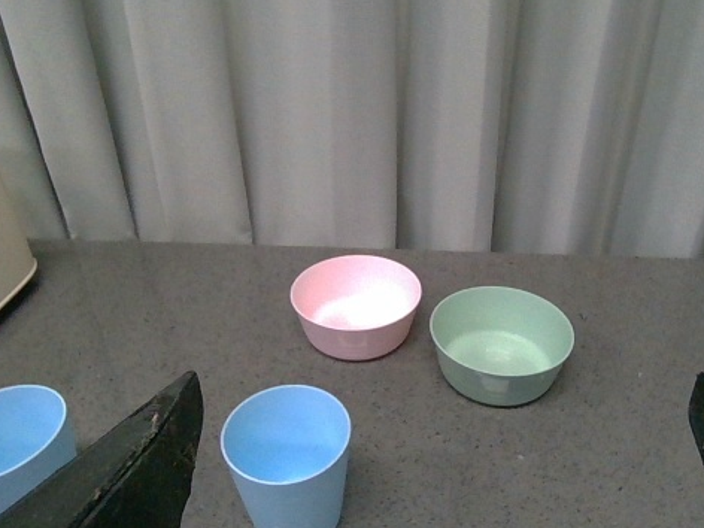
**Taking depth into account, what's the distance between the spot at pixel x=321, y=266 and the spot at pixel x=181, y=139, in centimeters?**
It comes to 21.1 centimeters.

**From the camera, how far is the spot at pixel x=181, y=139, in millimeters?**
I'd say 640 millimeters.

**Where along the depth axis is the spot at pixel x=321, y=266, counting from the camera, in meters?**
The depth is 0.583 meters.

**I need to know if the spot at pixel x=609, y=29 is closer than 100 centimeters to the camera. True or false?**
True

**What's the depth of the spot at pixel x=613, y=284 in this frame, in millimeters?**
Looks like 625 millimeters.

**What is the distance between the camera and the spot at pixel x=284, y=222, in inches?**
I'd say 28.0 inches.

